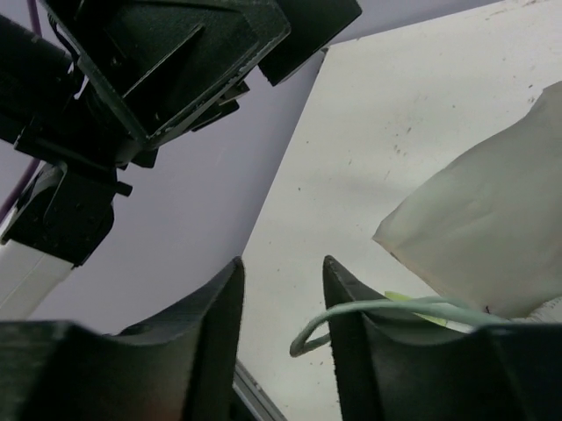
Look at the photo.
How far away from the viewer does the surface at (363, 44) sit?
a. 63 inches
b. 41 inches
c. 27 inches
c
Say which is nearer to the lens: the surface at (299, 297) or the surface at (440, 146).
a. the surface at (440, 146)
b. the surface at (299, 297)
a
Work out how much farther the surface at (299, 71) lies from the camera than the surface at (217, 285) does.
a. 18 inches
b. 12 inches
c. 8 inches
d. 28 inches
d
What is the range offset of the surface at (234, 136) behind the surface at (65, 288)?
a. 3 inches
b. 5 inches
b
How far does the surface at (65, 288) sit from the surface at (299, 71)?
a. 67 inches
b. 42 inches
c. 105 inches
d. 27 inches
d
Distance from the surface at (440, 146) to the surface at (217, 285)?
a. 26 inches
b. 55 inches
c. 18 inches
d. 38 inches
c
